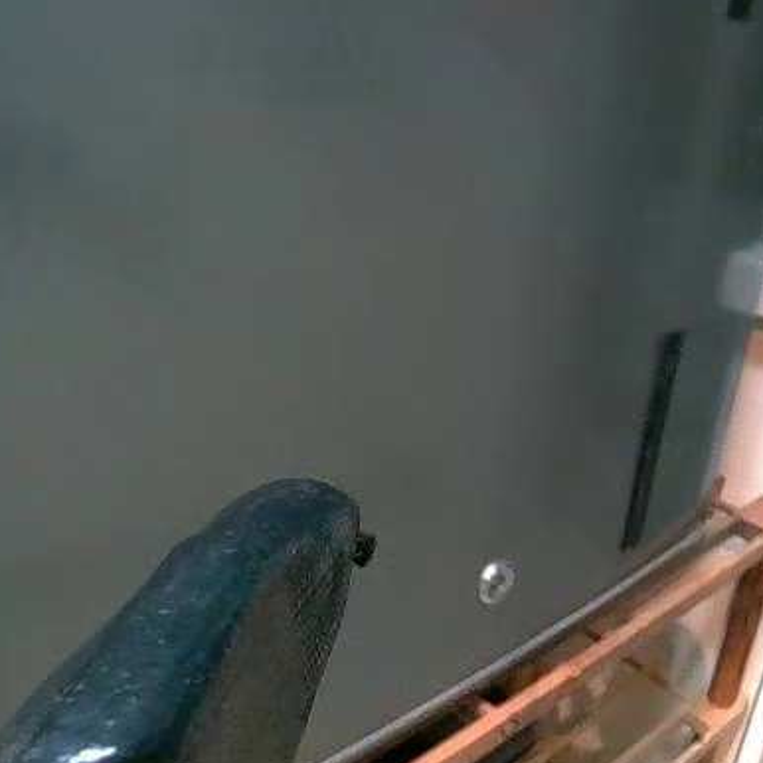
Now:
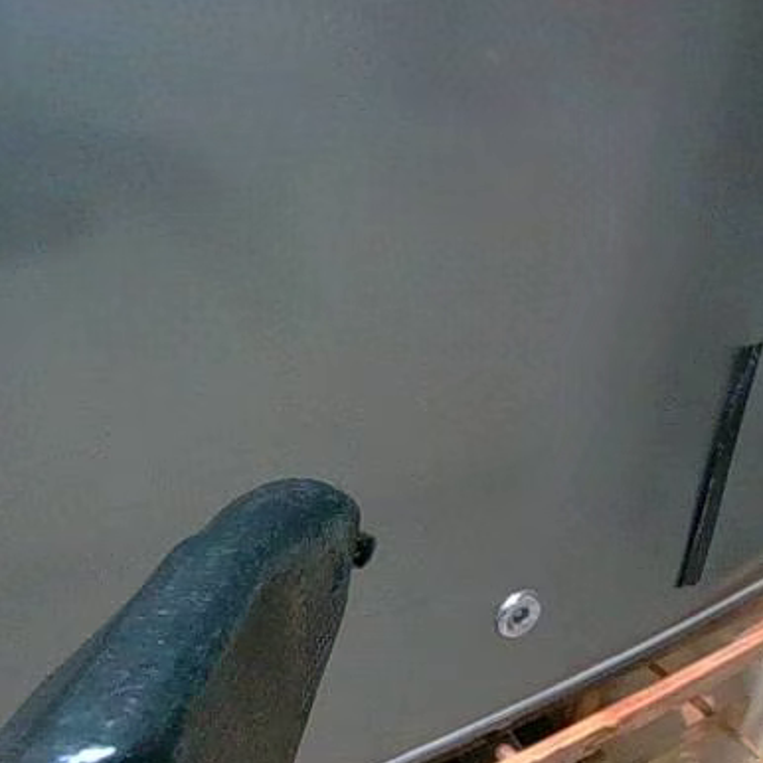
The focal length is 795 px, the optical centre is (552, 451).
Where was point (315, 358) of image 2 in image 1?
[326, 367]
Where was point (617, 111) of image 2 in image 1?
[566, 137]
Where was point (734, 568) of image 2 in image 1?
[665, 529]
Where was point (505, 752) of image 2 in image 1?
[485, 708]
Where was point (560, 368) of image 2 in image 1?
[523, 362]
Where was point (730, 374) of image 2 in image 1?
[658, 358]
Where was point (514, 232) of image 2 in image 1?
[485, 246]
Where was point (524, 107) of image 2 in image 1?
[492, 138]
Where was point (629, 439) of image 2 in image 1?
[579, 421]
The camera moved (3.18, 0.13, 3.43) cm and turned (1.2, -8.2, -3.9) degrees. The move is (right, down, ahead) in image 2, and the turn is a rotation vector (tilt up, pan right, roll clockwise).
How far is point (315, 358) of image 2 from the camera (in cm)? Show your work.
Match in image 1: (326, 367)
Lens distortion: small
Without the rotation = (326, 367) rotated by (-1.2, 8.2, 3.9) degrees = (451, 375)
Shift in x = 451 - 315 = 136 px
Pixels from centre = 451 - 552 = -101 px
Depth = (focal length * move right - pixels from centre * move ahead) / shift = (795 * 3.18 - (-101) * 3.43) / 136 = (2528.1 - (-346.43)) / 136 = 2874.53 / 136 = 21.1 cm
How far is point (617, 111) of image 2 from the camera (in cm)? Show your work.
Match in image 1: (566, 137)
Lens distortion: small
Without the rotation = (566, 137) rotated by (-1.2, 8.2, 3.9) degrees = (701, 157)
Shift in x = 701 - 617 = 84 px
Pixels from centre = 701 - 552 = 149 px
Depth = (focal length * move right - pixels from centre * move ahead) / shift = (795 * 3.18 - 149 * 3.43) / 84 = (2528.1 - 511.07) / 84 = 2017.03 / 84 = 24.0 cm
